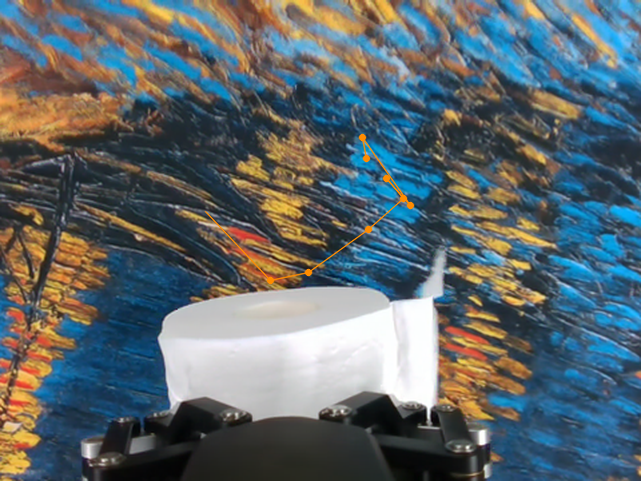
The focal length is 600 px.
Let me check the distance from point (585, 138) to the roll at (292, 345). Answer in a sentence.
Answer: They're about 10.5 inches apart.
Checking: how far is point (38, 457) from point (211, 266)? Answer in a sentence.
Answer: My estimate is 5.8 inches.
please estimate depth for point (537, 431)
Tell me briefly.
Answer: 14.8 inches or so.
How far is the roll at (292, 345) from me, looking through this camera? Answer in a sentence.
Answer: It's roughly 8.2 inches from the lens.
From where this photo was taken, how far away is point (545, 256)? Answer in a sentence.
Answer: Its depth is about 14.9 inches.
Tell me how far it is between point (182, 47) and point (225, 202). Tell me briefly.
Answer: Best guess: 3.7 inches.
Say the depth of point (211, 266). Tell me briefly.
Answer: 13.9 inches from the camera.
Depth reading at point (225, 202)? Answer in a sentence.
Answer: The camera is 14.0 inches from point (225, 202).
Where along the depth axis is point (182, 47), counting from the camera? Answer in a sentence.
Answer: It's 13.9 inches away.
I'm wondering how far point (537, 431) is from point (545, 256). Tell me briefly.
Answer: Best guess: 4.2 inches.
